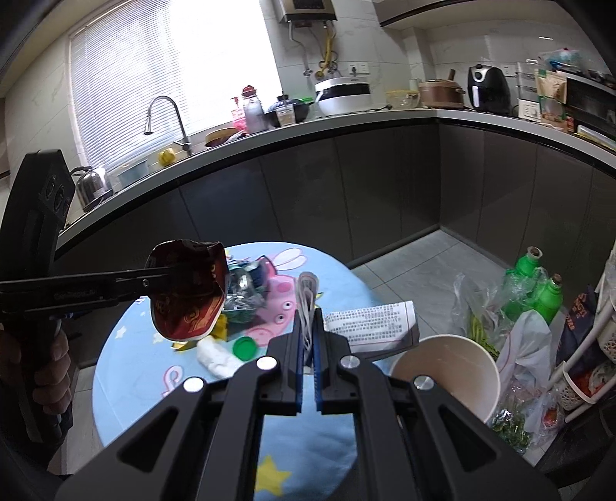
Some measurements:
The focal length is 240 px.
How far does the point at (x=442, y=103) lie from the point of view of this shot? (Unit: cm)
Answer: 102.3 centimeters from the camera.
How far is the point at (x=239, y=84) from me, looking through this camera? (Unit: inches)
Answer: Depth: 44.2 inches.
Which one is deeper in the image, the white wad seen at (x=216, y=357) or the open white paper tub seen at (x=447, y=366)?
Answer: It would be the open white paper tub.
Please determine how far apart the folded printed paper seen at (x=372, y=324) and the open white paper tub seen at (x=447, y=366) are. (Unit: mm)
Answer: ~377 millimeters
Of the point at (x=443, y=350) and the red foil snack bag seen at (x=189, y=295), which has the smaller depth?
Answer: Closer: the red foil snack bag seen at (x=189, y=295)
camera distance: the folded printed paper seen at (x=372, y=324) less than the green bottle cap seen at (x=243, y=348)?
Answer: Yep
